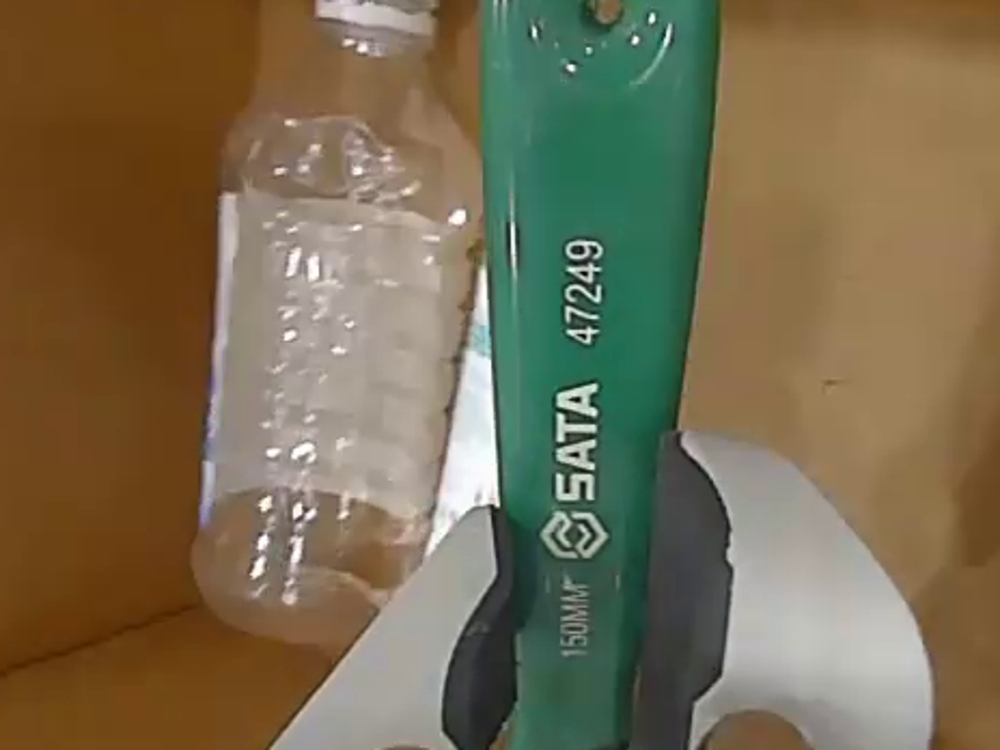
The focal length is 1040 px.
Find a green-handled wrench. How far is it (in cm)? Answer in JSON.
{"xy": [595, 24], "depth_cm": 9.6}
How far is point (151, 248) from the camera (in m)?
0.287
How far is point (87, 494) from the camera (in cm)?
29.8
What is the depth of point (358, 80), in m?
0.253
